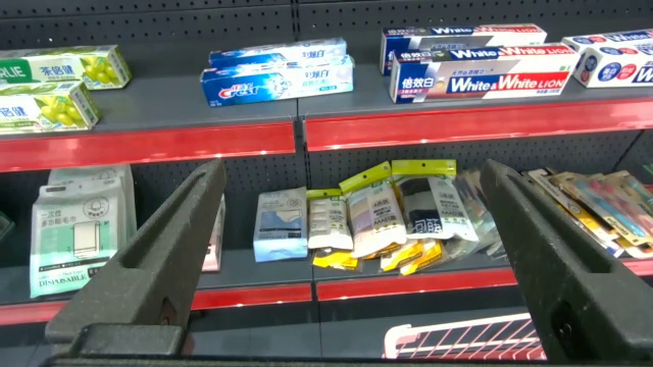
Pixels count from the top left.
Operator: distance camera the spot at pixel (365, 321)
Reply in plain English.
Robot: In this image, the depth of the spot at pixel (365, 321) is roughly 1048 mm.
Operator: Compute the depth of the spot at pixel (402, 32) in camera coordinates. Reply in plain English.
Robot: In camera coordinates, the spot at pixel (402, 32) has a depth of 481 mm.
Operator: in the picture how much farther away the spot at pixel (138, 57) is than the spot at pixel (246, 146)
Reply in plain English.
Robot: Subtracting the depth of the spot at pixel (246, 146) from that of the spot at pixel (138, 57) gives 156 mm.
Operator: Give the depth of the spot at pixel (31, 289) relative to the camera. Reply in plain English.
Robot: Seen from the camera, the spot at pixel (31, 289) lies at a depth of 697 mm.
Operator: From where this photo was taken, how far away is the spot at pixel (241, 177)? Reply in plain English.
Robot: The photo places the spot at pixel (241, 177) at a depth of 875 mm.
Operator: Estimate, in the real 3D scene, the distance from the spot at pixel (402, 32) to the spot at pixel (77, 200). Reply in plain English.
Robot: distance from the spot at pixel (402, 32) to the spot at pixel (77, 200) is roughly 757 mm
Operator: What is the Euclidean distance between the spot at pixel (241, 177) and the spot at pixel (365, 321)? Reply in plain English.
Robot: Measured point to point, the spot at pixel (241, 177) and the spot at pixel (365, 321) are 586 mm apart.
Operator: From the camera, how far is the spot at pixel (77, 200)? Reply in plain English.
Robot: The distance from the camera to the spot at pixel (77, 200) is 749 mm.
